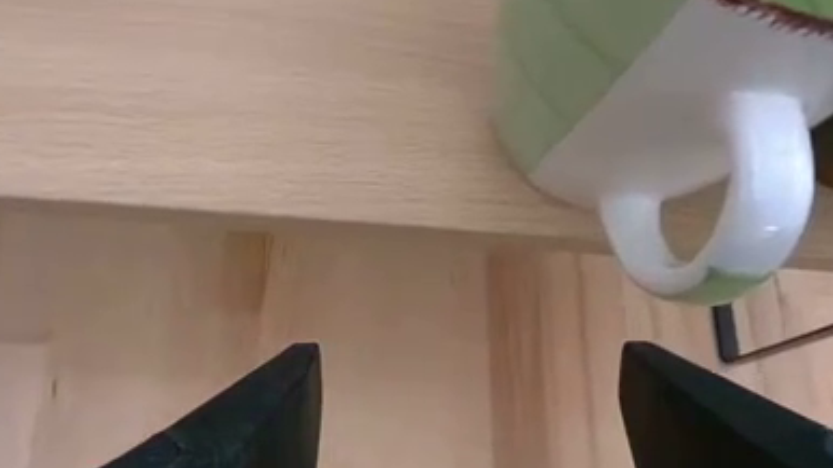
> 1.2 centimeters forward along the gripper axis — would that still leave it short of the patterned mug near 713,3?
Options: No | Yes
Yes
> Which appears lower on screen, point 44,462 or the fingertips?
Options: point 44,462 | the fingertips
point 44,462
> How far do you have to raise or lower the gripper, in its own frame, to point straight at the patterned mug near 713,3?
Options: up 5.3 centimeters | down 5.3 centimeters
up 5.3 centimeters
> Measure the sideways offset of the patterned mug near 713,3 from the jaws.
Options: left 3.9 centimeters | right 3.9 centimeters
right 3.9 centimeters
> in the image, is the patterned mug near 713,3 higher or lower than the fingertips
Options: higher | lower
higher
